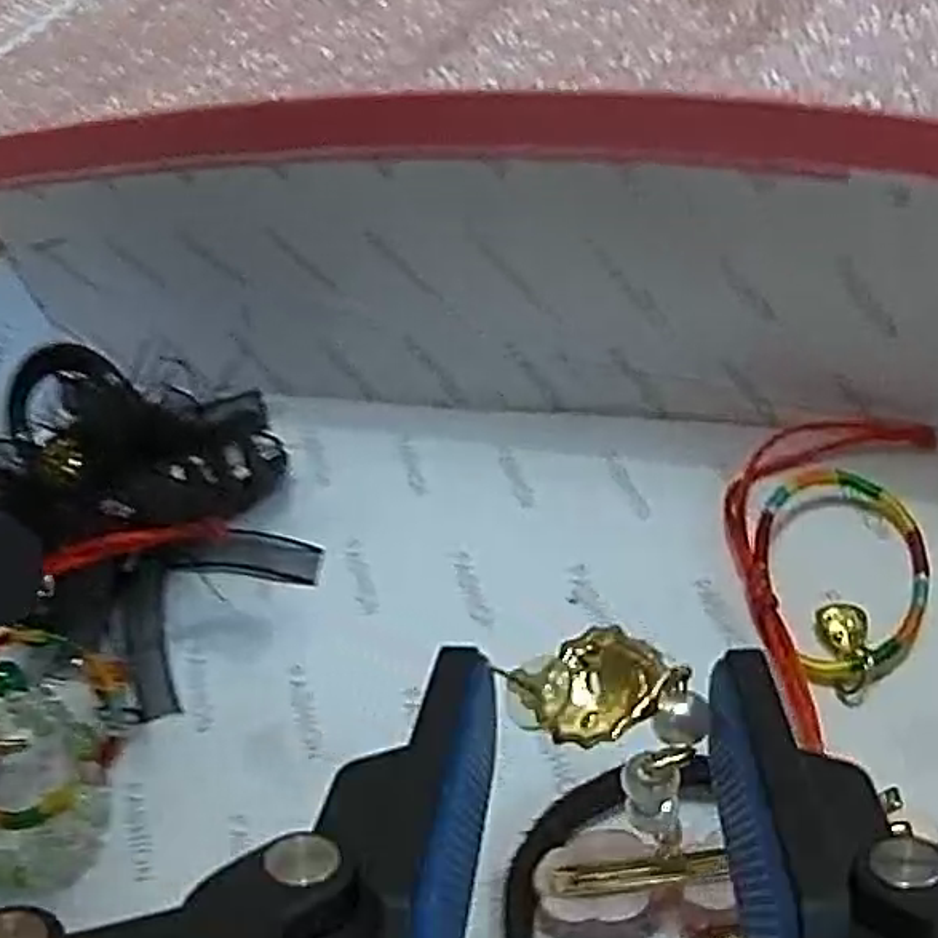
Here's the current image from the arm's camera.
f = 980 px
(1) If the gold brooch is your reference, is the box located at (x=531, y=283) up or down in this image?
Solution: Up
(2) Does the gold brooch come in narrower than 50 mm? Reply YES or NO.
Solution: YES
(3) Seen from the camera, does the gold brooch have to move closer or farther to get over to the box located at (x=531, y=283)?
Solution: Farther
